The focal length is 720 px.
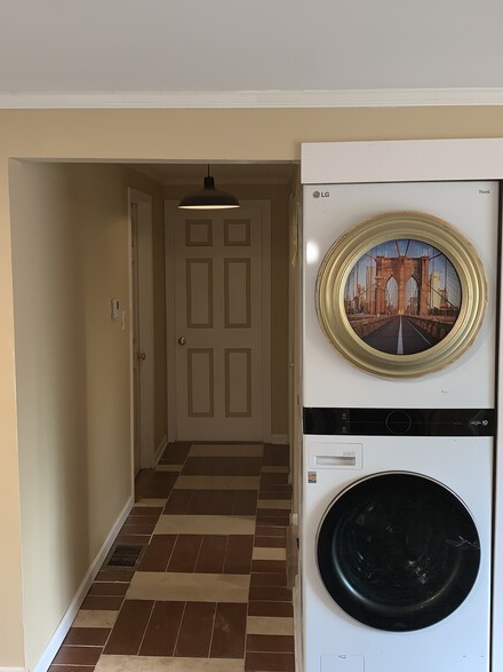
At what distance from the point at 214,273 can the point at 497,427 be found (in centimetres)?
385

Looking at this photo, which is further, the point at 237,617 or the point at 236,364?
the point at 236,364

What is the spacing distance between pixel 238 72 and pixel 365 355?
1.03 metres

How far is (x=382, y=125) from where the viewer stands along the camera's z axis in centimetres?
250

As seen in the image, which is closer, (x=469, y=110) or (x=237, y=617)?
(x=469, y=110)

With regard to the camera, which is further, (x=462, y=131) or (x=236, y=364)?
(x=236, y=364)

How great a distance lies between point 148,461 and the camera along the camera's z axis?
218 inches

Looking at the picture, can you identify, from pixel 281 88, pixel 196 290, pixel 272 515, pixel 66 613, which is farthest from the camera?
pixel 196 290

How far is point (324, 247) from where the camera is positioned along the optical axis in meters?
2.54

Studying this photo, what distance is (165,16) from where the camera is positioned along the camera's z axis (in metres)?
1.66

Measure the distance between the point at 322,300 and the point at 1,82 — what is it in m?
1.29

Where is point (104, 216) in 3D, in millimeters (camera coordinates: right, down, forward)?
(-803, -650, 3881)

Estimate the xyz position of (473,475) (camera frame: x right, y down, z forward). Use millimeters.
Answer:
(799, 501, 2597)

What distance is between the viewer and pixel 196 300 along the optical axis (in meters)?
6.15

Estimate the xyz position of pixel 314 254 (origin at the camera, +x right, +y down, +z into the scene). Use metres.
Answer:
(0.23, -0.29, 2.55)

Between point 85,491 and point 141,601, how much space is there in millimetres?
601

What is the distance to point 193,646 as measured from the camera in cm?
313

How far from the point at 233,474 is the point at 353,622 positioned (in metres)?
2.84

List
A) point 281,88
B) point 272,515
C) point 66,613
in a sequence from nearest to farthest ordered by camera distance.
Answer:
point 281,88 < point 66,613 < point 272,515

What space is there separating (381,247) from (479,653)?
1.52 metres

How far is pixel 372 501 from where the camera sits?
2605mm

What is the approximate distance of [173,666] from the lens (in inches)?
117

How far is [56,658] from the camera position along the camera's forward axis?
9.92 feet
